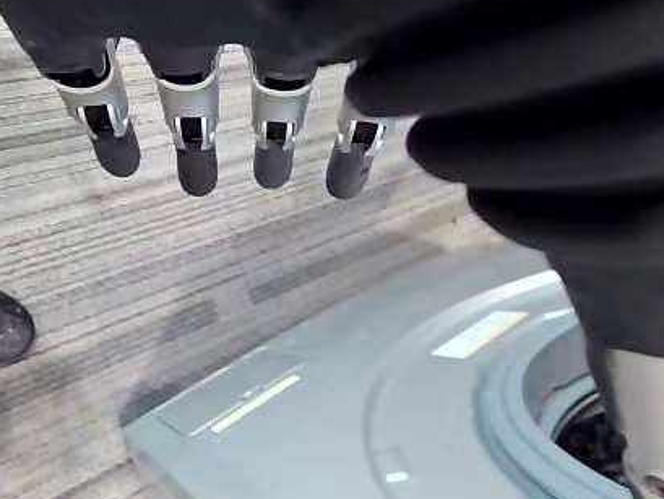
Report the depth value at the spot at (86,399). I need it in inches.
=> The z-distance from the camera to the spot at (86,399) is 19.5 in.
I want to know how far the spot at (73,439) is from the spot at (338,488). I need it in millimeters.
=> The real-world distance between the spot at (73,439) and the spot at (338,488) is approximately 359 mm.
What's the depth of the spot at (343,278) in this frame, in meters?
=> The spot at (343,278) is at a depth of 0.685 m.
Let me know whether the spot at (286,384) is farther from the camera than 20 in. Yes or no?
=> No
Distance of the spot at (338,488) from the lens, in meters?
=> The spot at (338,488) lies at roughly 0.263 m from the camera.
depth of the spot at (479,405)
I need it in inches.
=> The spot at (479,405) lies at roughly 11.8 in from the camera.
